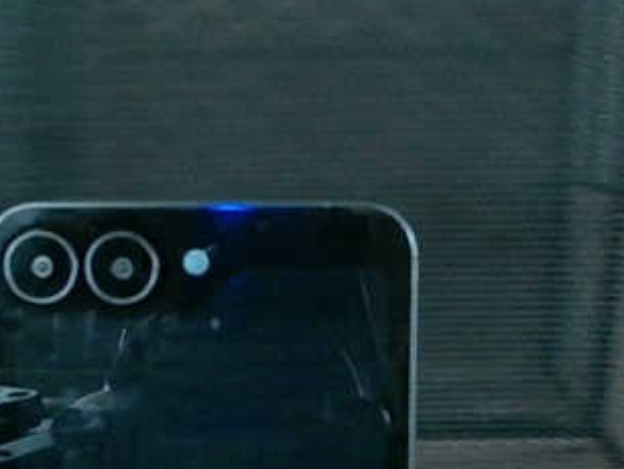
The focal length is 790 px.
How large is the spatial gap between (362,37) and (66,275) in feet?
0.847

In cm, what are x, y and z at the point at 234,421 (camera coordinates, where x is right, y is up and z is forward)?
(-1.4, -3.3, 13.7)

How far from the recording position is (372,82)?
1.197ft

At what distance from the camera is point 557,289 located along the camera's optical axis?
38.6 centimetres

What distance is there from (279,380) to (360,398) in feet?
0.048

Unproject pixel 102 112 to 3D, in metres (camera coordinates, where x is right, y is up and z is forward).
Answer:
(-0.096, 0.056, 0.355)

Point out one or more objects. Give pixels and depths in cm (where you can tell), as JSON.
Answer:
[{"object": "small squarish black folded phone", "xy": [198, 394], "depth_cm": 13.5}, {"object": "mesh basket", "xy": [568, 151]}]

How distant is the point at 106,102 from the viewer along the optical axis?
1.161 feet

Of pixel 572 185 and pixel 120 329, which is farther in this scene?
pixel 572 185

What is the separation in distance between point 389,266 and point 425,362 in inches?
10.47

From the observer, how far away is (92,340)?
5.22 inches

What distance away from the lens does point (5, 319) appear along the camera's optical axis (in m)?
0.131

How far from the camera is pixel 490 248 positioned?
380mm

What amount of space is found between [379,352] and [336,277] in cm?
1.5

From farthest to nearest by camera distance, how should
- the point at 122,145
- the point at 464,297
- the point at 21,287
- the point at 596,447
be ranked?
the point at 464,297 > the point at 122,145 > the point at 596,447 > the point at 21,287

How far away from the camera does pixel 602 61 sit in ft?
1.196

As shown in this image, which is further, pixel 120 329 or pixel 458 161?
pixel 458 161

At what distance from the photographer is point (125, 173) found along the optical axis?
0.362 metres
